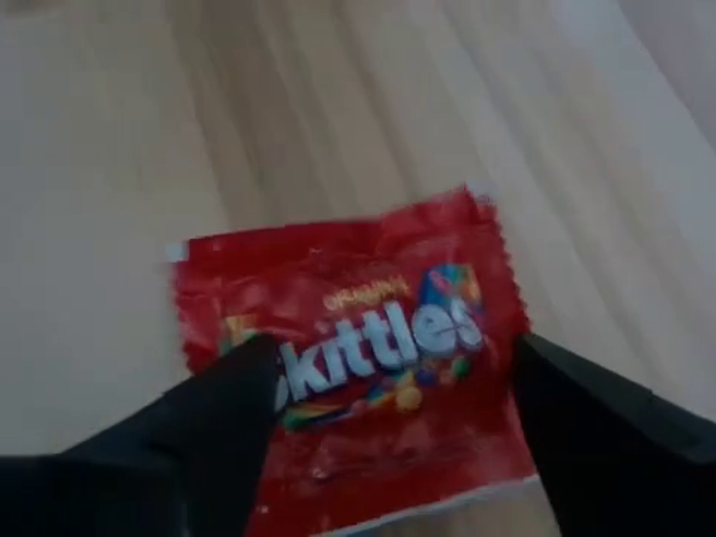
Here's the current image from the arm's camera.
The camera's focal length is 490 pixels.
[request] Where along the depth axis is the red candy packet at (355, 351), counting from the camera (metres)?
[reply] 0.103
[request] Find the distance between the surface at (99, 263) and the camera. I need it in metres.
[reply] 0.118
[request] How far is the red candy packet at (355, 351) to the surface at (467, 404) (metres)?
[reply] 0.027
[request] quick q: the surface at (467, 404) farther from cam than the surface at (449, 132)?
[reply] nope
[request] Estimate the distance between the camera and the surface at (327, 82). I need it in metres.
[reply] 0.141
